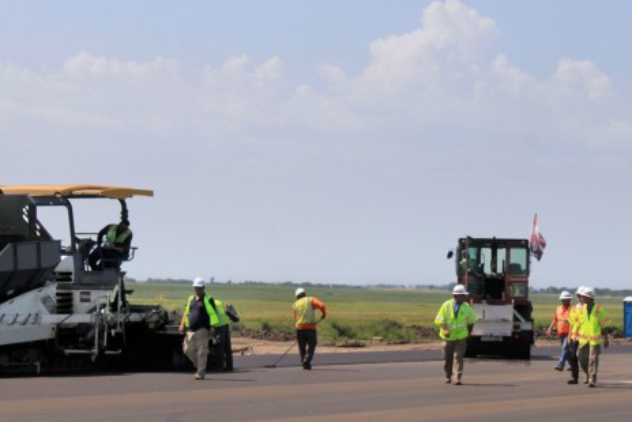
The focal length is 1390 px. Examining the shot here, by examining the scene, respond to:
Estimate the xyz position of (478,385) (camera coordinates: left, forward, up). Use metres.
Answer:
(-2.77, 23.63, -2.98)

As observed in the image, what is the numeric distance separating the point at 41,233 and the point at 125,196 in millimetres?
1733

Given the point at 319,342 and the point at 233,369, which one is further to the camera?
the point at 319,342

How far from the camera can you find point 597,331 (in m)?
24.3

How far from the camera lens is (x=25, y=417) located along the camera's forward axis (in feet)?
53.3

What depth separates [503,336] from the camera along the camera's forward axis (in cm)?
3477

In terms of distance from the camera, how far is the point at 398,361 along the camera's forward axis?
1265 inches

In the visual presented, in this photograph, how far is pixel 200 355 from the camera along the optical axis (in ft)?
79.1

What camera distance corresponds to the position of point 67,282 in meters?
25.7

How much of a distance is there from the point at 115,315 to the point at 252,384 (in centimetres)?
388

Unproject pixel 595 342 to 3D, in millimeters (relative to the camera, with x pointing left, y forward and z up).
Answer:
(-4878, 24141, -2291)

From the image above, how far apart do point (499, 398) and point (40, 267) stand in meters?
9.13

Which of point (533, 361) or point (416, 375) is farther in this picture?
point (533, 361)

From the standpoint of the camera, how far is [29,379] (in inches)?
924

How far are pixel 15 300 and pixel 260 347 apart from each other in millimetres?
14176

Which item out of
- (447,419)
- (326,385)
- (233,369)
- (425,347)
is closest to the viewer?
(447,419)

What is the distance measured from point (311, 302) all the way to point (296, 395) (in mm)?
7987

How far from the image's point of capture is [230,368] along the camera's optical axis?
2718 centimetres

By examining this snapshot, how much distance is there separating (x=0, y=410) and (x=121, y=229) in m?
9.71

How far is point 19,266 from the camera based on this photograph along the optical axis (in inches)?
976

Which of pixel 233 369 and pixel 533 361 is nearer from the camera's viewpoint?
pixel 233 369

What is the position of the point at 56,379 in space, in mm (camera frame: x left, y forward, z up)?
(4359, 23452, -2827)

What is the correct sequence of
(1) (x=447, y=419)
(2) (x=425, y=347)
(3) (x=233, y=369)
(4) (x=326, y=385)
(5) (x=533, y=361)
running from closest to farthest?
(1) (x=447, y=419), (4) (x=326, y=385), (3) (x=233, y=369), (5) (x=533, y=361), (2) (x=425, y=347)
